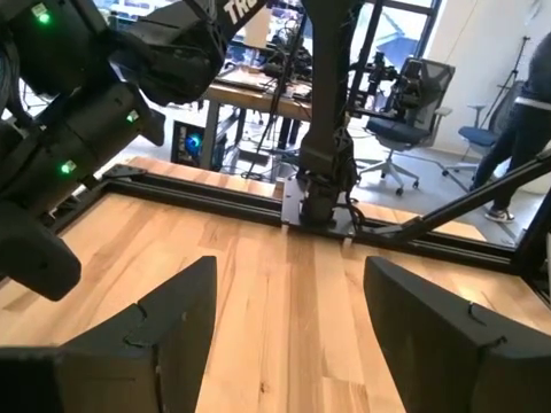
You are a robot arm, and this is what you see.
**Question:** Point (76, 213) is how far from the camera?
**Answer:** Point (76, 213) sits 528 mm from the camera.

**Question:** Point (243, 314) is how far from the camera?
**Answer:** Point (243, 314) sits 427 mm from the camera.

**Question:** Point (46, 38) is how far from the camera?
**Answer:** Point (46, 38) sits 219 mm from the camera.

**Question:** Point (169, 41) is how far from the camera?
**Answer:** Point (169, 41) sits 277 mm from the camera.

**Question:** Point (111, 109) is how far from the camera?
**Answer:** Point (111, 109) sits 252 mm from the camera.

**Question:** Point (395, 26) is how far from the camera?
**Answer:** Point (395, 26) sits 4015 mm from the camera.

